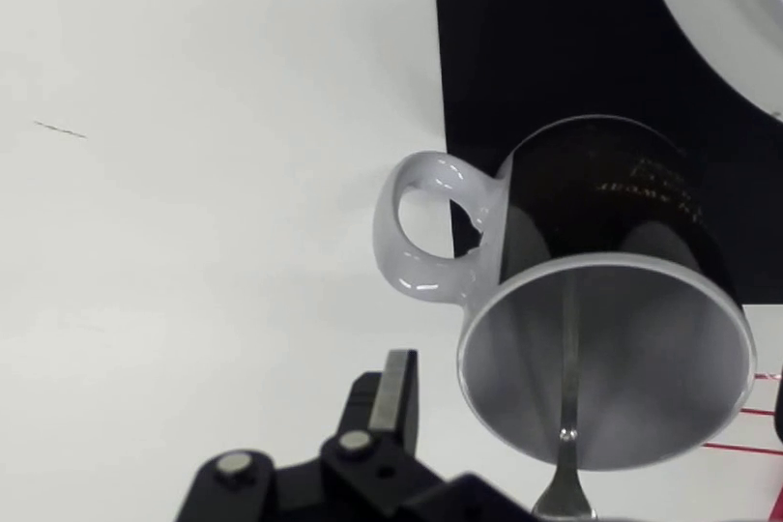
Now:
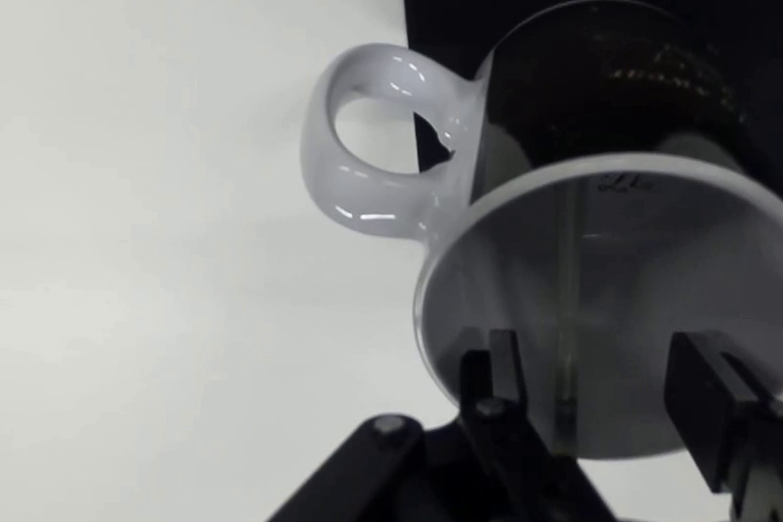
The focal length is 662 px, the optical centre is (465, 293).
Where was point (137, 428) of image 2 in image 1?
[206, 448]
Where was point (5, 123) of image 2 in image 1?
[127, 201]
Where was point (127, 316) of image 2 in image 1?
[207, 353]
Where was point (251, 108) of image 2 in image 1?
[322, 191]
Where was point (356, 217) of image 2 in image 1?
[413, 287]
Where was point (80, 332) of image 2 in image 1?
[167, 365]
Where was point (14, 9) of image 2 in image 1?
[146, 119]
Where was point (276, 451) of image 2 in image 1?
hidden
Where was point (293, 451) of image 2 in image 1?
hidden
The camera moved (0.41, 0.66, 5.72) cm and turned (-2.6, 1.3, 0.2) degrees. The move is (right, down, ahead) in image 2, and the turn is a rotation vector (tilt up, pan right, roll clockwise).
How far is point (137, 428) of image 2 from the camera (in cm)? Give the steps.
In image 1: (206, 448)
Lens distortion: small
Without the rotation = (206, 448) rotated by (2.6, -1.3, -0.2) degrees = (192, 419)
Shift in x = 192 − 137 = 55 px
Pixels from centre = 192 − 465 = -273 px
Depth = (focal length × move right − pixels from centre × move ahead) / shift = (662 × 0.41 − (-273) × 5.72) / 55 = (271.42 − (-1561.56)) / 55 = 1832.98 / 55 = 33.3 cm
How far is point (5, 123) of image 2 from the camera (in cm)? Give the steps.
In image 1: (127, 201)
Lens distortion: small
Without the rotation = (127, 201) rotated by (2.6, -1.3, -0.2) degrees = (105, 170)
Shift in x = 105 − 5 = 100 px
Pixels from centre = 105 − 465 = -360 px
Depth = (focal length × move right − pixels from centre × move ahead) / shift = (662 × 0.41 − (-360) × 5.72) / 100 = (271.42 − (-2059.2)) / 100 = 2330.62 / 100 = 23.3 cm
